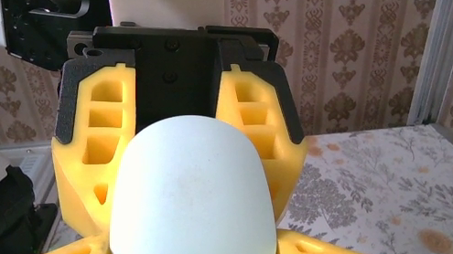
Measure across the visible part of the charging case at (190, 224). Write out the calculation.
Physical span: about 3.7 cm
Edges: (111, 224), (275, 224)
Span in the image = 275 - 111 = 164 px
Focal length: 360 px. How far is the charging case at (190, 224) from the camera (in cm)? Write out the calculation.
Distance = focal length * physical span / span in the image = 360 * 3.7 / 164 = 8.1 cm
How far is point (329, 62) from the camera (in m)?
0.725
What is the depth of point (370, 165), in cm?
62.4
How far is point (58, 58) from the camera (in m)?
0.245
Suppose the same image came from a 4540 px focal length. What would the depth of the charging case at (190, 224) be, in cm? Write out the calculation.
Distance = focal length * physical span / span in the image = 4540 * 3.7 / 164 = 102.4 cm
